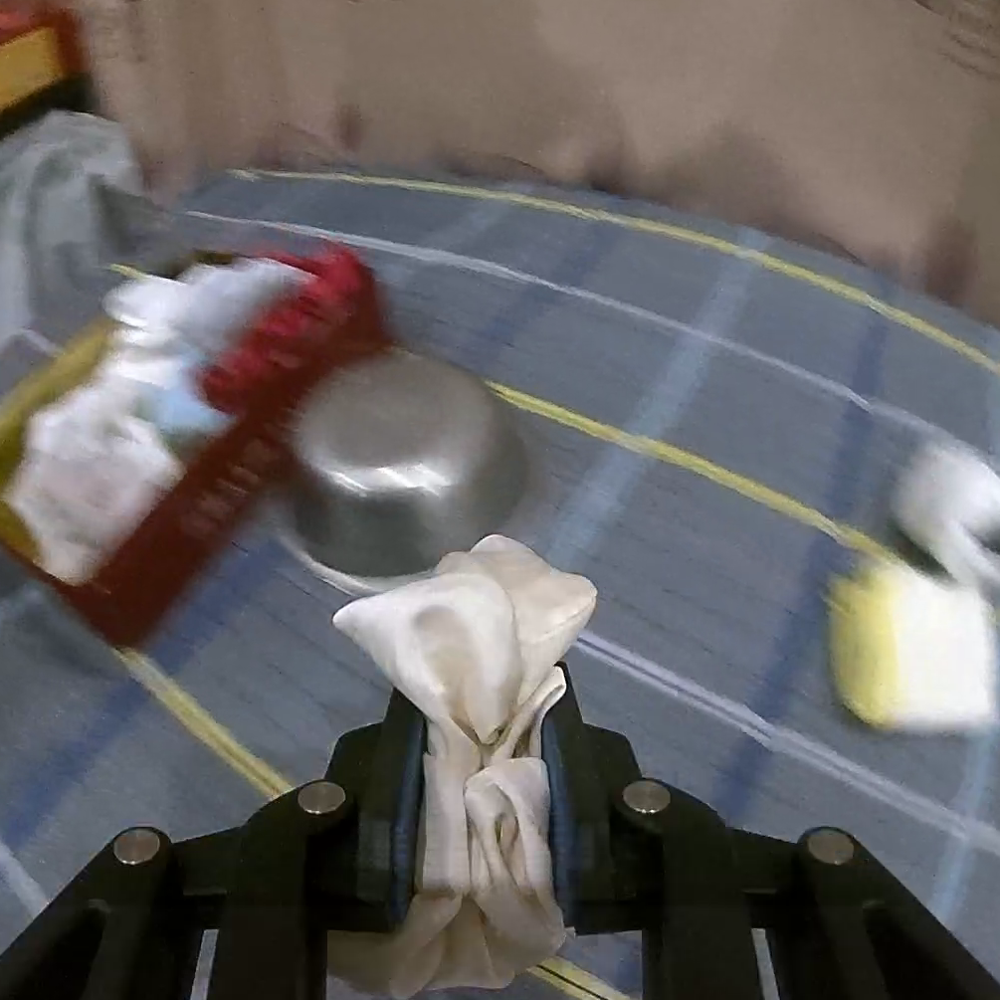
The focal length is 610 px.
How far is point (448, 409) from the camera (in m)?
0.25
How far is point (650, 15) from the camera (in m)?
0.32
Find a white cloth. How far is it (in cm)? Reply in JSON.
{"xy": [473, 640], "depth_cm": 10.6}
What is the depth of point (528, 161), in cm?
47.5
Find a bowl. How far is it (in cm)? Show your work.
Pixel: (406, 447)
Edge pixels: (293, 456), (526, 478)
Span in pixels = sqrt((526 - 293)^2 + (478 - 456)^2) = 234 px
True span ≈ 10.1 cm
Depth = focal length * true span / span in pixels = 610 * 10.1 / 234 = 26.3 cm
